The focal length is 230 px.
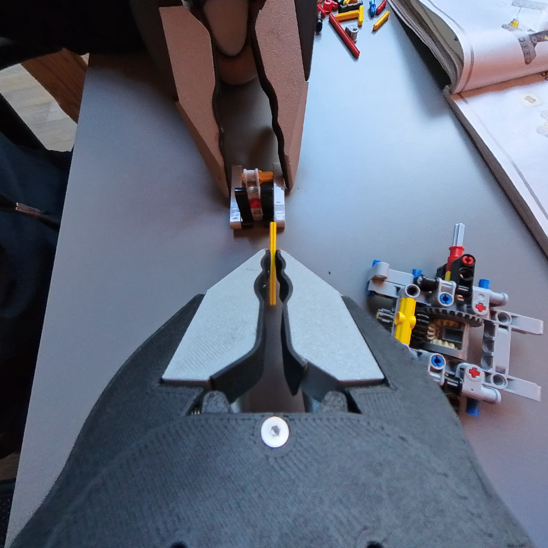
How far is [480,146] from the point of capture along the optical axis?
0.17 m

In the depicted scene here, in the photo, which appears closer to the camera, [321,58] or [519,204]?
[519,204]

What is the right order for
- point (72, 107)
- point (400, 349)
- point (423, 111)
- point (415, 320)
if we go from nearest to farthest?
point (400, 349) → point (415, 320) → point (423, 111) → point (72, 107)

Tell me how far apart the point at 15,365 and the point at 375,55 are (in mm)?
453

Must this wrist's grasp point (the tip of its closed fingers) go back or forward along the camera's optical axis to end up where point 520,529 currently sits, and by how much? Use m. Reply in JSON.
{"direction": "back", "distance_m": 0.112}

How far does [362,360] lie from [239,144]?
0.20m

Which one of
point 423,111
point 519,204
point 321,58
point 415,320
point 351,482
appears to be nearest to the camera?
point 351,482

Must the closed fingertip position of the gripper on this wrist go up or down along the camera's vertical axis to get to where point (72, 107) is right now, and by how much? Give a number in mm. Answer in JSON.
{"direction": "up", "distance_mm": 591}

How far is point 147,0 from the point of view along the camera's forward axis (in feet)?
0.40

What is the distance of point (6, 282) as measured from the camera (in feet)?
0.67

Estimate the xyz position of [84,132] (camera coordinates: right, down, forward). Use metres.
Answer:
(-0.180, -0.135, 0.218)

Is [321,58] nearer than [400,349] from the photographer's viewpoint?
No

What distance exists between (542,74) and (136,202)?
34.0 centimetres

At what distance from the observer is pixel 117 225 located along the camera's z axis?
0.18 metres

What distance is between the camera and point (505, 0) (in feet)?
0.61

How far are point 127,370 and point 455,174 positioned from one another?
228 millimetres

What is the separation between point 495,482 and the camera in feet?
0.38

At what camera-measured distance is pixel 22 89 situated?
4.550 feet

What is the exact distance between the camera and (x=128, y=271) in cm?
17.2

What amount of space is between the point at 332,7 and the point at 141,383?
357 millimetres

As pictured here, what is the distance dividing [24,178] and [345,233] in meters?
0.32

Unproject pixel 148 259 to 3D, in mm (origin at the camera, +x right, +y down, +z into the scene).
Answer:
(-94, -11, 173)

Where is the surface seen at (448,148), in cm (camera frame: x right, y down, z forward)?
(13.4, -9.6, 17.6)

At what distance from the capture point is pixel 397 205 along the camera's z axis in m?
0.17

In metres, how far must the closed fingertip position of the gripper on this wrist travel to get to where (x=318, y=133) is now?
0.12

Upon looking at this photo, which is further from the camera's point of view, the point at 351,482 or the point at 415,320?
the point at 415,320

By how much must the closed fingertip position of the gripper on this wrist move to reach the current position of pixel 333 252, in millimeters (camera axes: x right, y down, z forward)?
(42, -1, 9)
